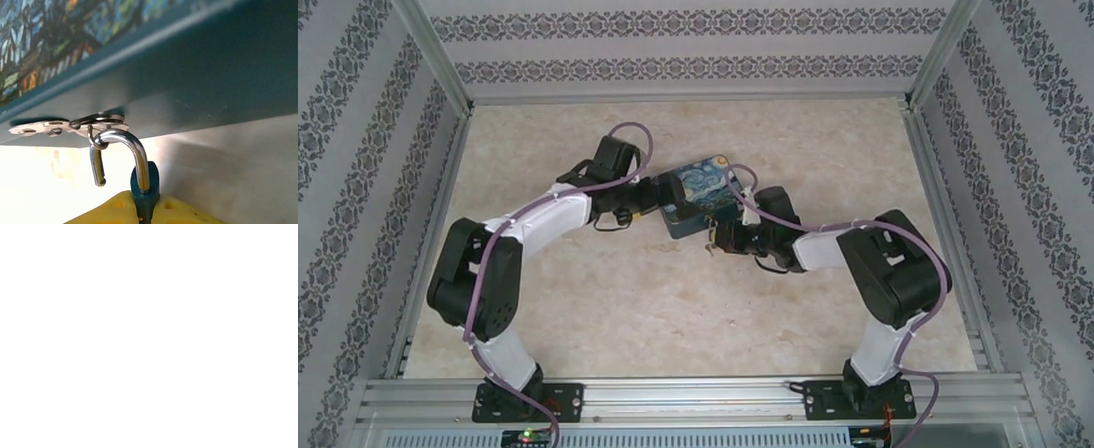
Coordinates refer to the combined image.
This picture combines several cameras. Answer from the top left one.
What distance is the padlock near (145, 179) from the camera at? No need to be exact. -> About 8 cm.
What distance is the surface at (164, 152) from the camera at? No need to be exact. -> About 11 cm.
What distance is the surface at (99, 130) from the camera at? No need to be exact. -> About 8 cm.
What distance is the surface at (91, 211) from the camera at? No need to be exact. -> About 7 cm.
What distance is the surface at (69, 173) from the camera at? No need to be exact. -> About 16 cm.
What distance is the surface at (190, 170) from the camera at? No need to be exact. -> About 10 cm.
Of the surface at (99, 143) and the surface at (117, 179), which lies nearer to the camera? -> The nearer one is the surface at (99, 143).
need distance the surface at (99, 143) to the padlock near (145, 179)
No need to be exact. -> roughly 2 cm
